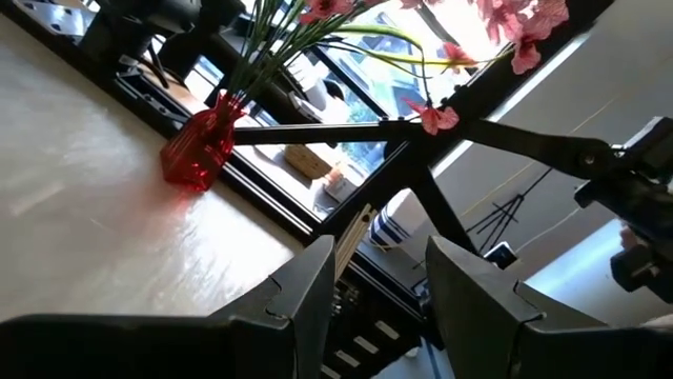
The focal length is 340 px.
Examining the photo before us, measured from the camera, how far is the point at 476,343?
63mm

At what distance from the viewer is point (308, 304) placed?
7.2cm

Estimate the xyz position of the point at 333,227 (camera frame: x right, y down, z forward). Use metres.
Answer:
(-0.008, 0.049, 0.478)

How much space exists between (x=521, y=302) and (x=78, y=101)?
1.433 ft

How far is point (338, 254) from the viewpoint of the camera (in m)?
0.439

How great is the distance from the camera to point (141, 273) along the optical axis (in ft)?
0.883

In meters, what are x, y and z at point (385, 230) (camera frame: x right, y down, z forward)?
(0.377, 0.306, 2.817)

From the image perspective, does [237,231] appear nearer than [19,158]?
No

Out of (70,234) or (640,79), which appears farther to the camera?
(640,79)

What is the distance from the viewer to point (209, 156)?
1.237 feet

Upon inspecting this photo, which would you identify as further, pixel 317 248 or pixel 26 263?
pixel 26 263

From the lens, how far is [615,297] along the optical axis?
2252 millimetres

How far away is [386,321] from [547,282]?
2557 millimetres

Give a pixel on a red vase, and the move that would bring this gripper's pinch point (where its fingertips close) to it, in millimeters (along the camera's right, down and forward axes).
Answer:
[201, 153], offset (-160, -62, 259)

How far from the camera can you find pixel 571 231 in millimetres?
2694

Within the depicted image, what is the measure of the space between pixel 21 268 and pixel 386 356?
50.8 centimetres

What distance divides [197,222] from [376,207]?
229mm

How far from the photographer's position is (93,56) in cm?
38.5
